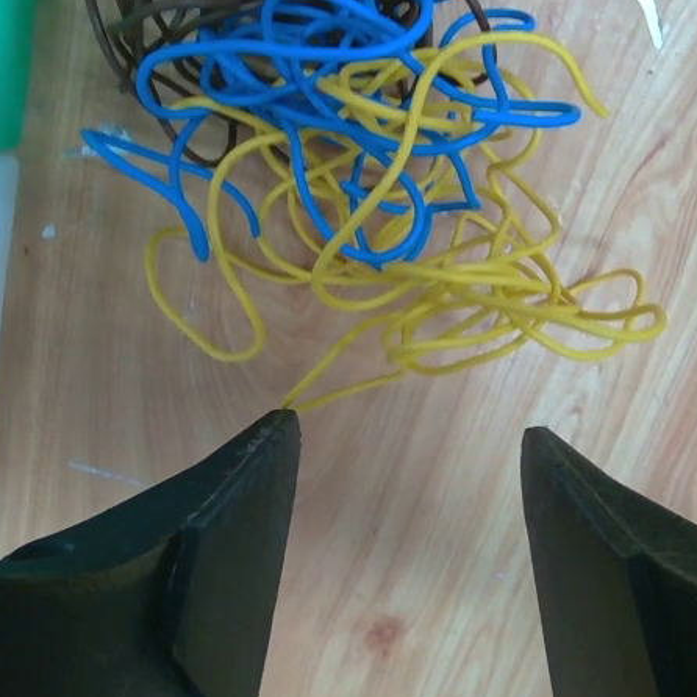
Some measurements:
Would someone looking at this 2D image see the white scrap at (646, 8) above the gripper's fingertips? Yes.
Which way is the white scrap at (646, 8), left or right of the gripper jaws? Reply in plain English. Right, no doubt.
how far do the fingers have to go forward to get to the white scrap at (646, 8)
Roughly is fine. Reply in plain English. I'd say 0.10 m.
